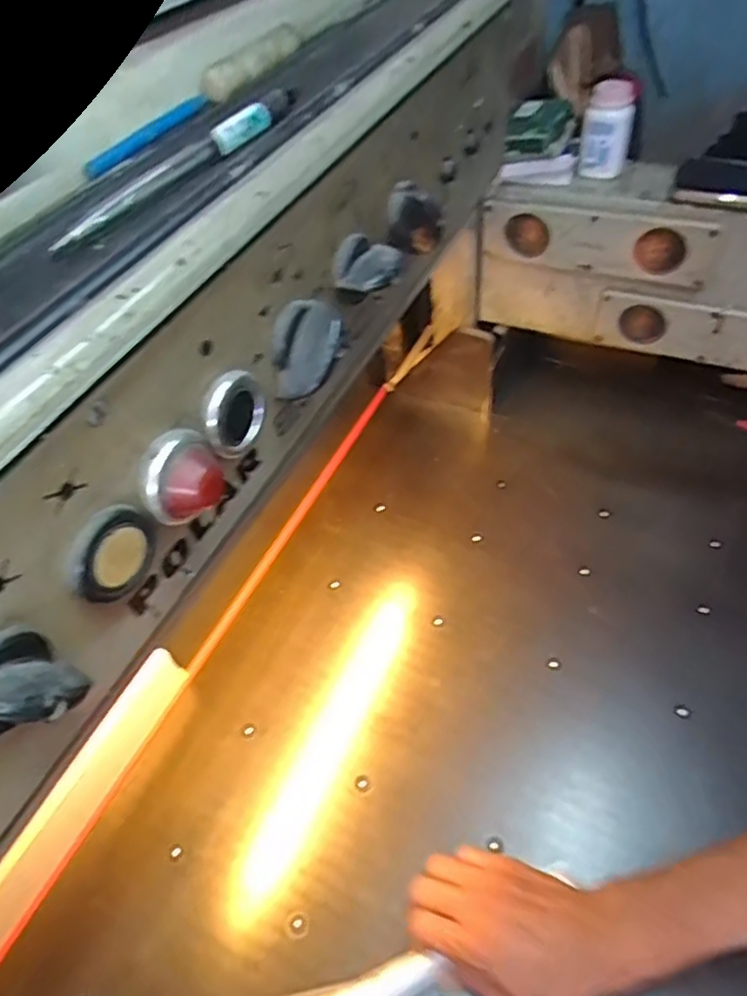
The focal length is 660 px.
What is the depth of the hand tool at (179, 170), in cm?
25.7
